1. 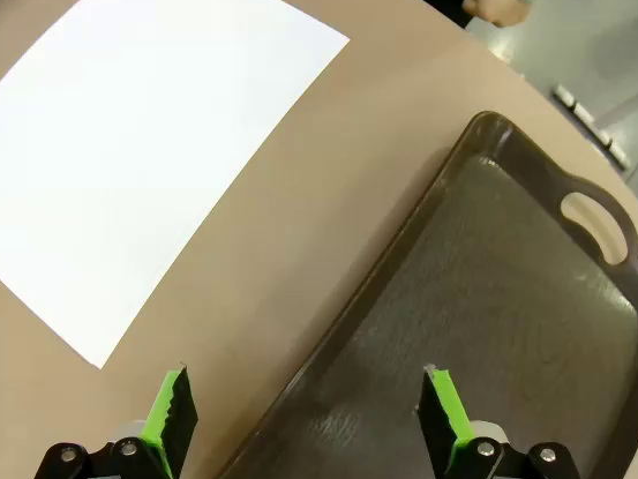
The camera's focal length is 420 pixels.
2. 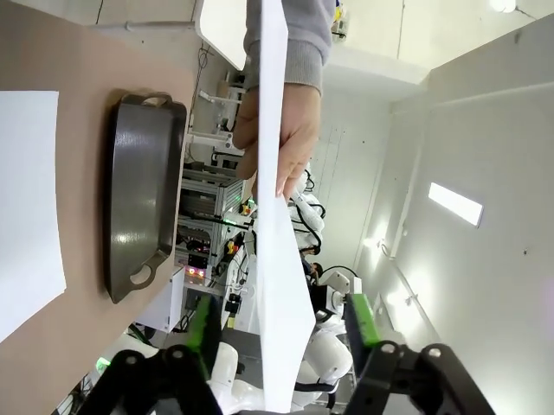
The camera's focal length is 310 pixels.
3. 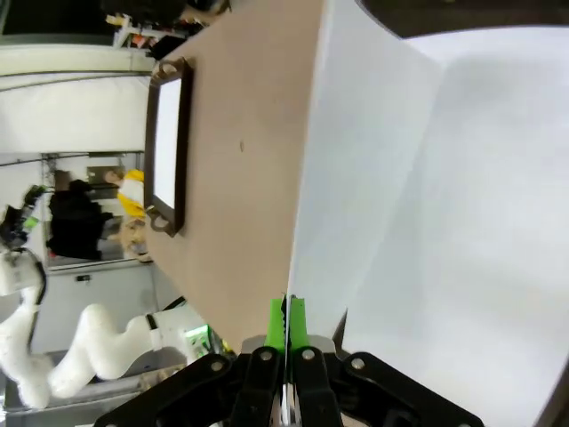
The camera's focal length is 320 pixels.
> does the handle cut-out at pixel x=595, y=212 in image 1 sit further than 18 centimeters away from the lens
Yep
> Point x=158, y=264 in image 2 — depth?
Roughly 72.0 centimeters
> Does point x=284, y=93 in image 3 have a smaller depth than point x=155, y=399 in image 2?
Nope
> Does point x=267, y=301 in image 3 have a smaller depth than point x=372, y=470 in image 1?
Nope
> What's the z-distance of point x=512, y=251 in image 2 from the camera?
Roughly 174.2 centimeters
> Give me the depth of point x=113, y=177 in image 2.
Roughly 49.8 centimeters
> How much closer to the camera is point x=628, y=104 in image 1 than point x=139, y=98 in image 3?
185.3 centimeters
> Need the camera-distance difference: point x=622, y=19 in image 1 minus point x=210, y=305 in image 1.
Roughly 147.3 centimeters
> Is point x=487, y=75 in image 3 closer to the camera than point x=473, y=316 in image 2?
Yep
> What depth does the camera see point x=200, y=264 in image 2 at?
Roughly 236.8 centimeters
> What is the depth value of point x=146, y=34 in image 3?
Roughly 239.0 centimeters
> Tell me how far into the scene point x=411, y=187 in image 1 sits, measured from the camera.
Roughly 28.4 centimeters
